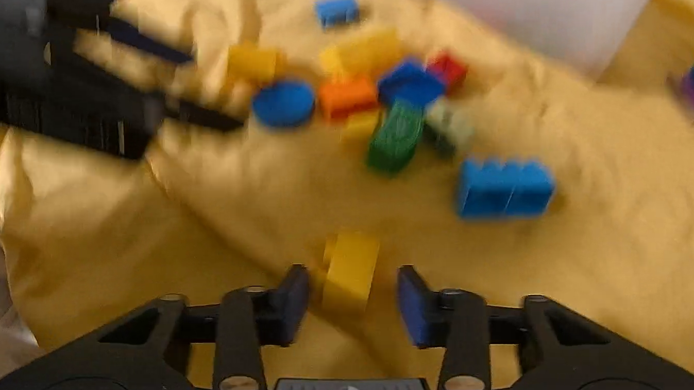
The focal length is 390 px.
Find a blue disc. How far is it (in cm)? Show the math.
Pixel: (282, 104)
Edges: (251, 104), (314, 104)
Size in the image = 314 − 251 = 63 px
Physical size ≈ 3.6 cm
Distance from the camera = focal length × physical size / size in the image = 390 × 3.6 / 63 = 22.3 cm
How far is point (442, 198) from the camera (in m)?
0.19
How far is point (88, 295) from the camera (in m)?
0.15
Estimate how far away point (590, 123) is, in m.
0.22
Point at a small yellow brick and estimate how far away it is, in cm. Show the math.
Pixel: (351, 273)
Edges: (339, 310), (355, 232)
Size in the image = √((355 − 339)² + (310 − 232)²) = 80 px
Physical size ≈ 3.4 cm
Distance from the camera = focal length × physical size / size in the image = 390 × 3.4 / 80 = 16.6 cm
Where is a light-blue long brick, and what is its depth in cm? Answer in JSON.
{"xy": [506, 189], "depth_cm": 17.3}
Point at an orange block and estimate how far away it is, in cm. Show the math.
Pixel: (345, 96)
Edges: (318, 101), (377, 91)
Size in the image = √((377 − 318)² + (101 − 91)²) = 60 px
Physical size ≈ 3.3 cm
Distance from the camera = focal length × physical size / size in the image = 390 × 3.3 / 60 = 21.4 cm
